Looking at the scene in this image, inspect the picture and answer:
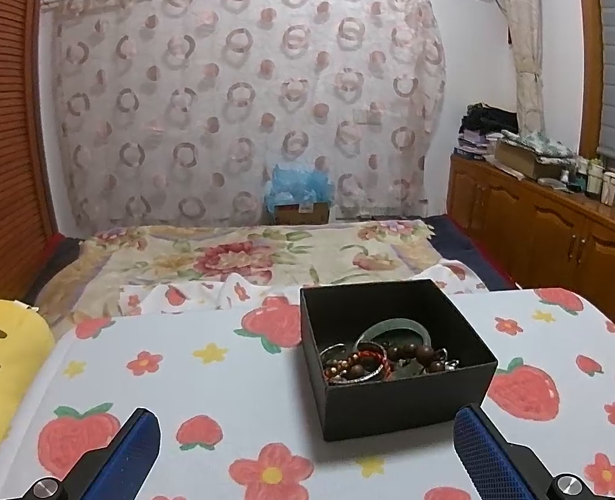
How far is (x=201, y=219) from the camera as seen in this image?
2.133 metres

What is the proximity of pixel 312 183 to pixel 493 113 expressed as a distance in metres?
1.188

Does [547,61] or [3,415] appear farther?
[547,61]

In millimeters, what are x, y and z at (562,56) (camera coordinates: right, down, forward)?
(1433, -1187, 1518)

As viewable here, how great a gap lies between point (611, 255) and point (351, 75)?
5.329 ft

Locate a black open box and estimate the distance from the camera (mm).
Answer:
(404,402), 226 mm

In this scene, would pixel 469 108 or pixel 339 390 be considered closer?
pixel 339 390

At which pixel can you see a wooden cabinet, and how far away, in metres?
(577, 235), 1.231 metres

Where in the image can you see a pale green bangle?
[395, 328]

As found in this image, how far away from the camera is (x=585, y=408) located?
0.239m

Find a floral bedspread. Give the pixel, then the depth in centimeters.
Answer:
(261, 253), 124.7 centimeters

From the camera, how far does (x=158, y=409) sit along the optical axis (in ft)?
0.850

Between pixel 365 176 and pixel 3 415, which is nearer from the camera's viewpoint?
pixel 3 415

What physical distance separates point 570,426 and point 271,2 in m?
2.208

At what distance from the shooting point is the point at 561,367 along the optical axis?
29.3cm

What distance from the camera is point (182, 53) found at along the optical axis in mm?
1761

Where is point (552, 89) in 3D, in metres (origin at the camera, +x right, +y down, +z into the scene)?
(1.422, -1.015, 1.668)

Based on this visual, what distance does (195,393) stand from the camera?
0.278 meters

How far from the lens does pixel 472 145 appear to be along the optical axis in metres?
2.049

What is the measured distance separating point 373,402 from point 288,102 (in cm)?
200.8

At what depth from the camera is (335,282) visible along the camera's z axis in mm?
1069
